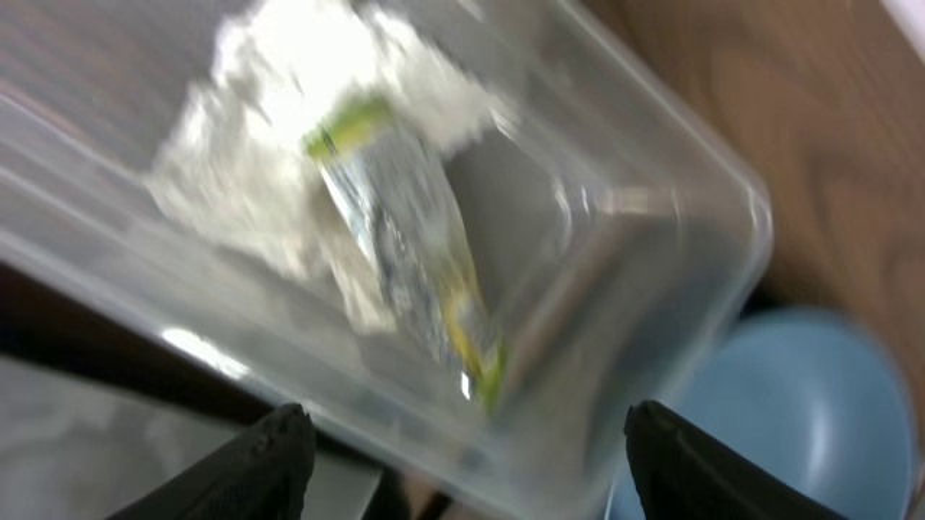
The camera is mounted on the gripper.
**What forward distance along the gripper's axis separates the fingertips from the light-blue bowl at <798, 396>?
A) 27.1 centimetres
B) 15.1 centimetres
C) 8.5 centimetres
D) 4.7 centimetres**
B

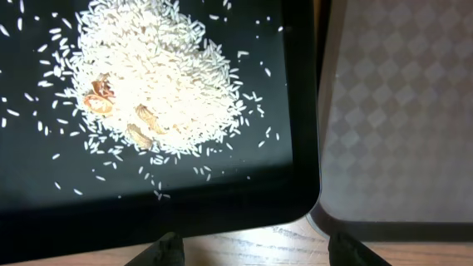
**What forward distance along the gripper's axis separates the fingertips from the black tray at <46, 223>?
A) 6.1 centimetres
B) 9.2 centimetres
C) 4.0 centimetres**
B

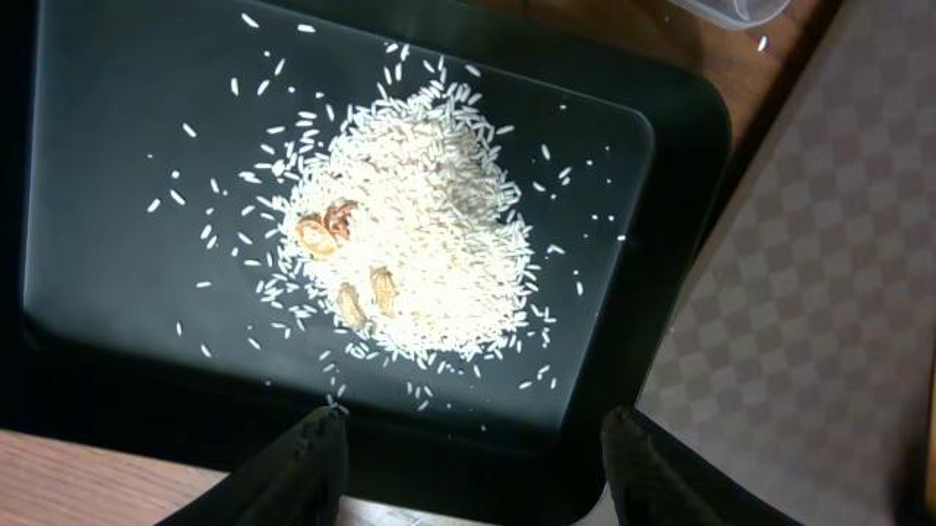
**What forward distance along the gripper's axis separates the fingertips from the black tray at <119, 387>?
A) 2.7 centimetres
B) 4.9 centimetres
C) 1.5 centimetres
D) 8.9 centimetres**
D

